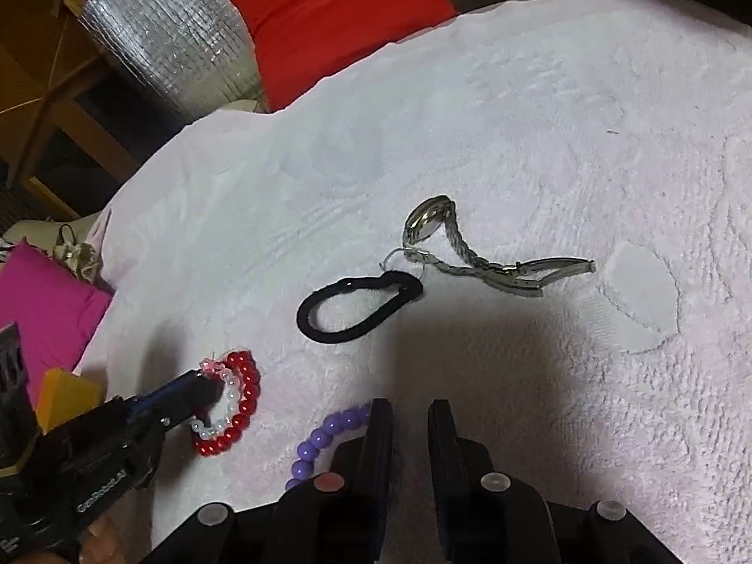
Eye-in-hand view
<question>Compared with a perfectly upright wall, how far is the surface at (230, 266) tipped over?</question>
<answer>90 degrees.</answer>
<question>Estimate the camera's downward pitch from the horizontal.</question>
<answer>43 degrees.</answer>
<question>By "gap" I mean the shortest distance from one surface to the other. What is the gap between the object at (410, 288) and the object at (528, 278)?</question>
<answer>1.0 centimetres.</answer>
